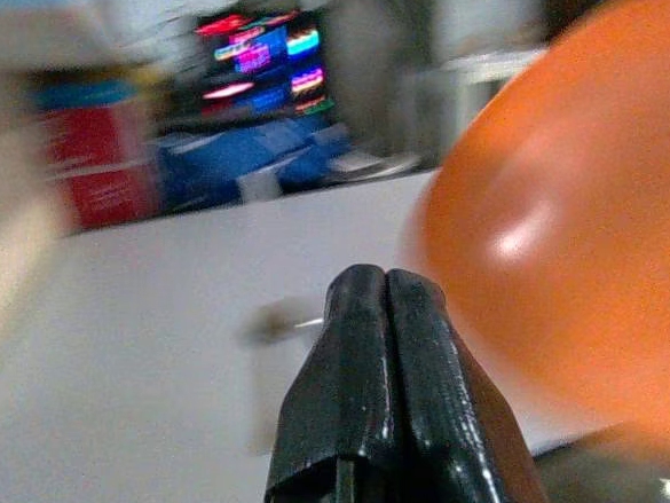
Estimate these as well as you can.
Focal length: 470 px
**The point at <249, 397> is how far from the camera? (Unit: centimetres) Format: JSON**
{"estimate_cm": 37}

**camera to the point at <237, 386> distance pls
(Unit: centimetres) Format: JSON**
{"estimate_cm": 38}

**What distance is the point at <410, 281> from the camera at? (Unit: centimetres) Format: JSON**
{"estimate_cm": 9}

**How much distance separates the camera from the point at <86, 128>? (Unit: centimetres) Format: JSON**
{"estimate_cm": 83}

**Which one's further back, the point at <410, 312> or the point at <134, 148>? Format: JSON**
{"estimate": "point at <134, 148>"}

